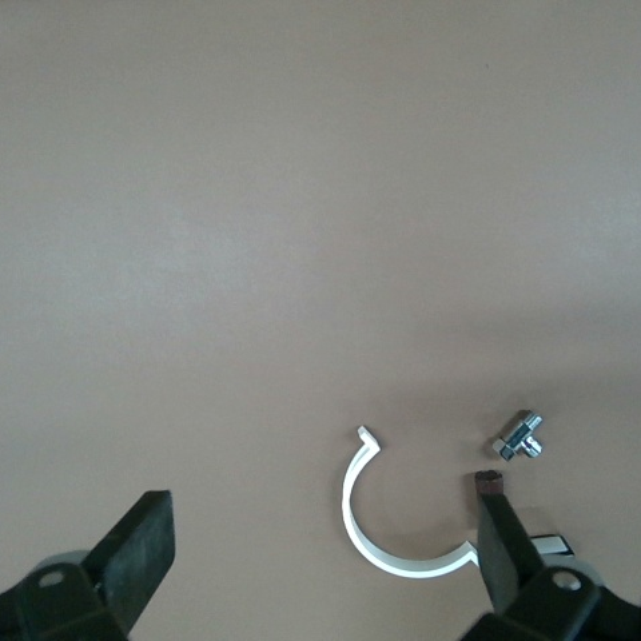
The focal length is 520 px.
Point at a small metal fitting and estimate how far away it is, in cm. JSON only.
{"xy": [518, 440], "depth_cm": 54.3}
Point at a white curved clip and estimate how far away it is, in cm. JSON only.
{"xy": [409, 568], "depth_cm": 55.9}
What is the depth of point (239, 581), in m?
0.573
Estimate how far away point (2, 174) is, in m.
0.539
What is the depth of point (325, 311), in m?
0.552
